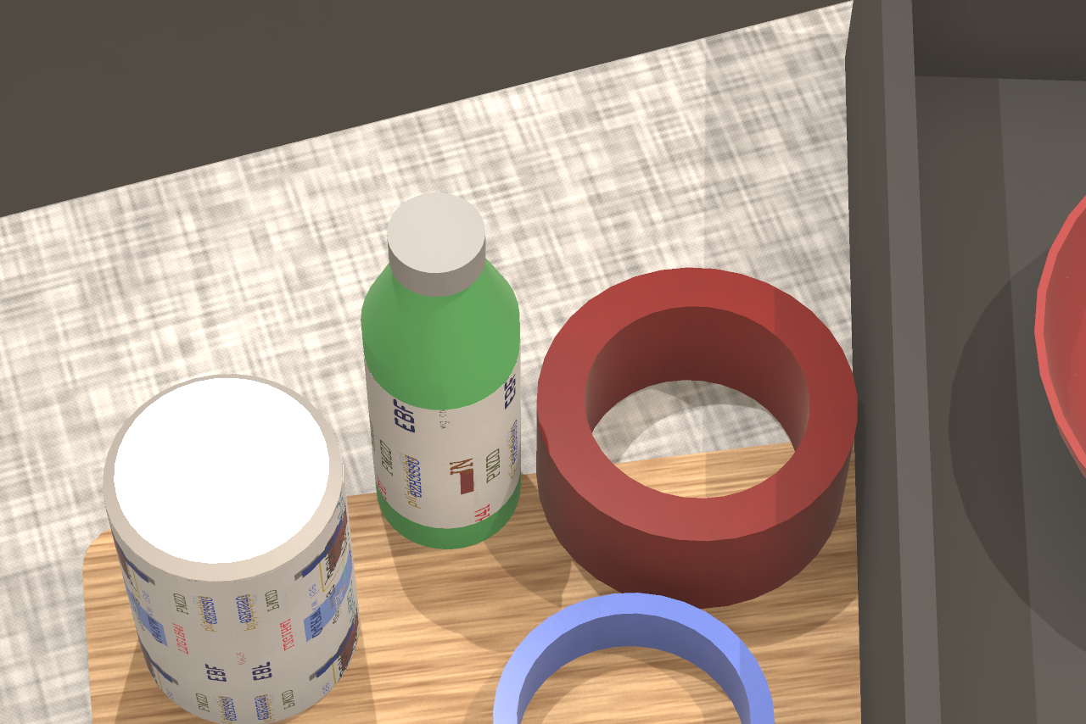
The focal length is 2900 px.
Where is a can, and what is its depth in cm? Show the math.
Position in the image: (235, 547)
Endpoints: (120, 562), (351, 537)
Apparent span = √((351 − 120)² + (562 − 537)²) = 232 px
Real span ≈ 7.3 cm
Distance from the camera = focal length × real span / apparent span = 2900 × 7.3 / 232 = 91.2 cm
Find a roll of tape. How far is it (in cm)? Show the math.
Position in the image: (713, 348)
Endpoints: (662, 595), (721, 270)
Apparent span = √((721 − 662)² + (595 − 270)²) = 330 px
Real span ≈ 11.6 cm
Distance from the camera = focal length × real span / apparent span = 2900 × 11.6 / 330 = 101.9 cm
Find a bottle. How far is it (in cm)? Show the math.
Position in the image: (443, 378)
Endpoints: (365, 371), (519, 369)
Apparent span = √((519 − 365)² + (371 − 369)²) = 154 px
Real span ≈ 4.9 cm
Distance from the camera = focal length × real span / apparent span = 2900 × 4.9 / 154 = 92.3 cm
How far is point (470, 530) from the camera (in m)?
0.99
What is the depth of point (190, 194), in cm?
108.4
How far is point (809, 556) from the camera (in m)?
0.99
